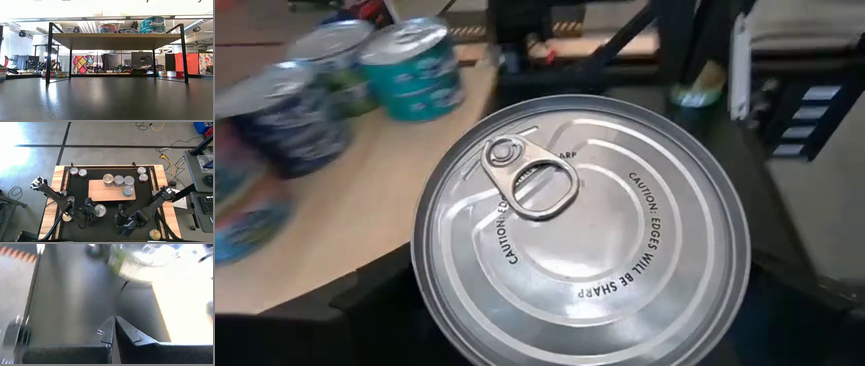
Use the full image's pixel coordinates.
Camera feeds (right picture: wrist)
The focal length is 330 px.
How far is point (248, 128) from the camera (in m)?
0.245
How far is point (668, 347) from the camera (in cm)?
7.5
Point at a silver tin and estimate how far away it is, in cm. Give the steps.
Position in the image: (581, 234)
Edges: (414, 230), (748, 230)
Apparent size = 748 - 414 = 334 px
True size ≈ 8.7 cm
Depth = focal length × true size / apparent size = 330 × 8.7 / 334 = 8.6 cm
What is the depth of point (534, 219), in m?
0.088
